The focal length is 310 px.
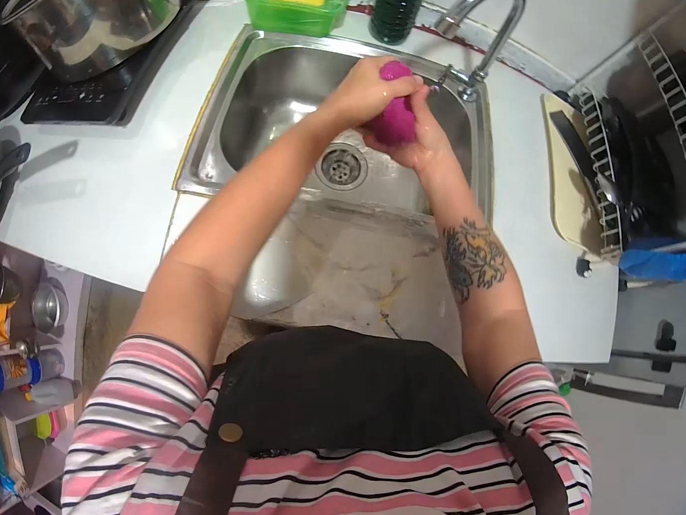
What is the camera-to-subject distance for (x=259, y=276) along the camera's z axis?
37.1 cm

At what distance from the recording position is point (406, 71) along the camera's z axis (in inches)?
10.91

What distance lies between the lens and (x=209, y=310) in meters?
0.221

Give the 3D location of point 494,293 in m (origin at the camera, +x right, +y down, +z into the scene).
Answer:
(0.163, 0.038, 0.298)

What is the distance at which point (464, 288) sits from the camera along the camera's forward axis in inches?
12.71

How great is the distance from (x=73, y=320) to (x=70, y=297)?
0.111 meters

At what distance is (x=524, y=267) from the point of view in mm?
450

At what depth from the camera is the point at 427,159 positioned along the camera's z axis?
0.351 metres

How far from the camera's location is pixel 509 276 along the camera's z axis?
301mm

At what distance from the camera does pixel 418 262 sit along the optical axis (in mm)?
407

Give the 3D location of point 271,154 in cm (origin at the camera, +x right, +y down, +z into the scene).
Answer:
(-6.3, -9.3, 25.9)

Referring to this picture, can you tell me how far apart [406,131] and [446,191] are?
0.275ft

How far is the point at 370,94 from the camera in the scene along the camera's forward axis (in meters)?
0.272

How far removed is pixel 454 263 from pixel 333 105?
21.4 centimetres

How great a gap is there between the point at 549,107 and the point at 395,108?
1.466 feet

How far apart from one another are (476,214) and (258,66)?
1.333ft

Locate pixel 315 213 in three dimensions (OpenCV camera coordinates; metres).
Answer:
(-0.035, -0.057, 0.391)

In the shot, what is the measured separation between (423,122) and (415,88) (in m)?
0.053
